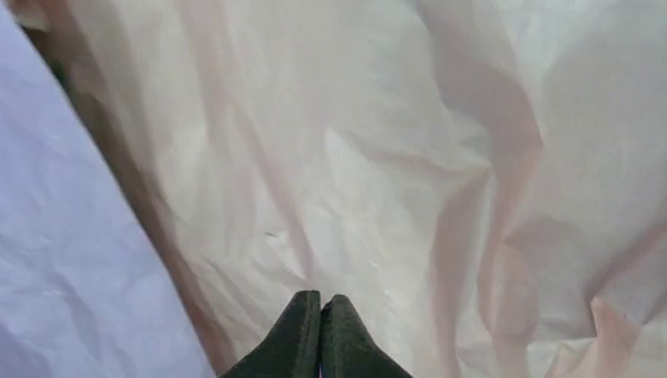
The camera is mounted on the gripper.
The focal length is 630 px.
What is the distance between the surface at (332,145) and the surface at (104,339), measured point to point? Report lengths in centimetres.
roughly 13.6 cm

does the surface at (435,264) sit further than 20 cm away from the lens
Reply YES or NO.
YES

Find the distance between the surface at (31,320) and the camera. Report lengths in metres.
Roughly 0.273 m from the viewpoint.

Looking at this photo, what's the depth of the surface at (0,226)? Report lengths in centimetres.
Maybe 26.3 cm.

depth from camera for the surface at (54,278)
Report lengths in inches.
Approximately 10.6 in.

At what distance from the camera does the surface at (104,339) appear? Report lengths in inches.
Roughly 11.1 in from the viewpoint.

